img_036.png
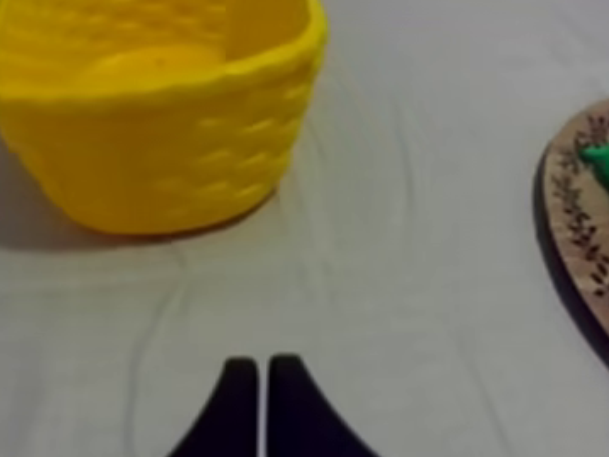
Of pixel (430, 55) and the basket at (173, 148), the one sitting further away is pixel (430, 55).
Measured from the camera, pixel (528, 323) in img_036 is 34.4 centimeters away.
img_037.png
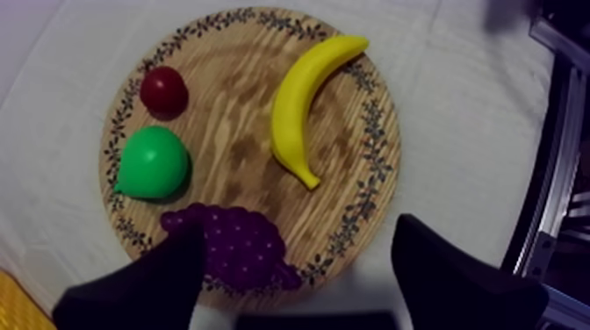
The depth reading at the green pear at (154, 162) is 29.7 centimeters.
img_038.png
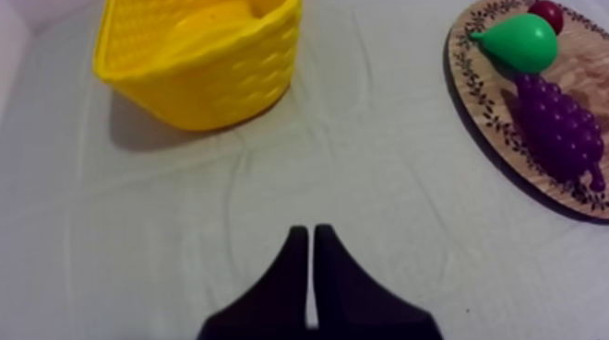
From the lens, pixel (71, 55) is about 46.5 centimeters away.
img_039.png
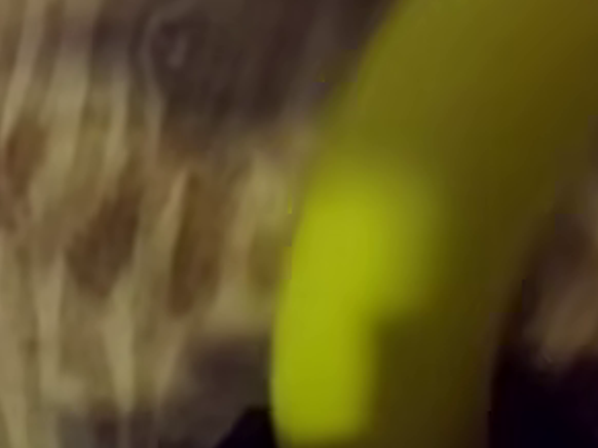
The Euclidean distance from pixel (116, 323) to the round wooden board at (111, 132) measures 4.2 centimeters.
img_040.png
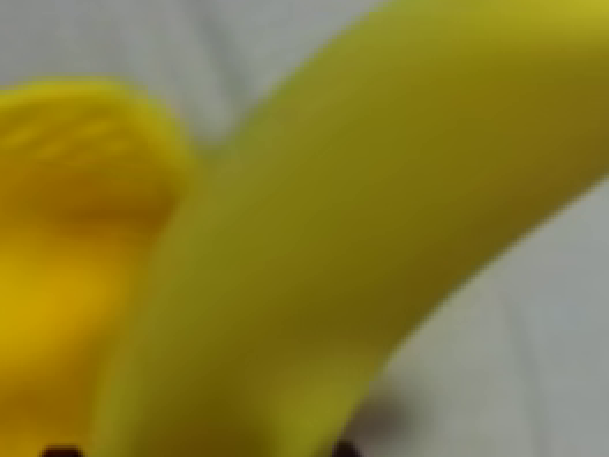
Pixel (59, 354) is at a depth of 37.5 centimeters.
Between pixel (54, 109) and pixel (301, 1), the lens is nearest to pixel (54, 109).
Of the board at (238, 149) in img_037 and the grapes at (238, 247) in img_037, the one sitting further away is the board.
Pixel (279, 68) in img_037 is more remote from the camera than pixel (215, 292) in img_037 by 5.8 centimeters.
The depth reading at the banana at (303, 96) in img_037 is 31.8 centimeters.
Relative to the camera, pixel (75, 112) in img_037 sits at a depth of 38.7 centimeters.
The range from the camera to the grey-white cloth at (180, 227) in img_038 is 30.5 centimeters.
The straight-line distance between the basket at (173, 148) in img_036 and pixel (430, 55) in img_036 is 30.9 centimeters.
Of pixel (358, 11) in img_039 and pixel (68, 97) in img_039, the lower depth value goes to pixel (358, 11) in img_039.
